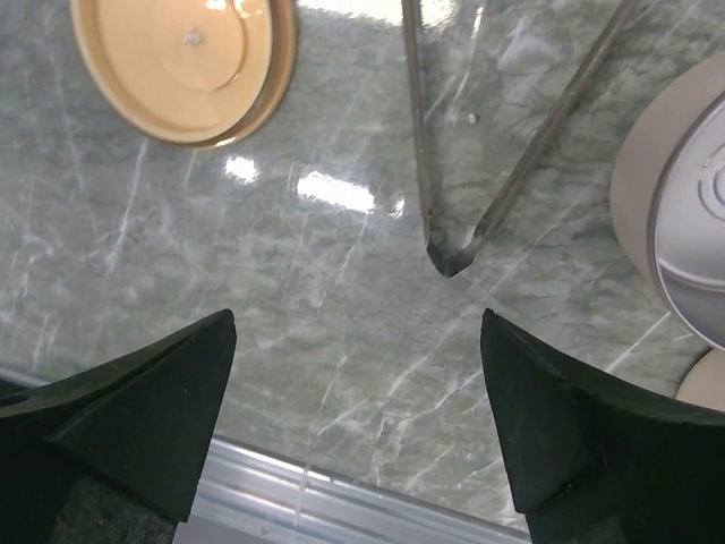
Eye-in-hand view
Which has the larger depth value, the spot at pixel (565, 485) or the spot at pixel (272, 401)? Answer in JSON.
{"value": "spot at pixel (272, 401)"}
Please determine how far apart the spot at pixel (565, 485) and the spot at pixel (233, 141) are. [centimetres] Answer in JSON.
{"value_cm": 21.4}
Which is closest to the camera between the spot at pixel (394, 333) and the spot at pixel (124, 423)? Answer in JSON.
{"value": "spot at pixel (124, 423)"}
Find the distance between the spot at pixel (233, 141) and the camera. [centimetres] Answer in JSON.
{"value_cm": 23.3}
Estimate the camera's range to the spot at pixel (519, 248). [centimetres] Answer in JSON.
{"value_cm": 22.9}
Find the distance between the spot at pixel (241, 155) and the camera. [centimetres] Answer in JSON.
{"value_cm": 24.2}
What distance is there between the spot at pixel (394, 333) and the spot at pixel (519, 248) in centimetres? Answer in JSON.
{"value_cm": 8.7}
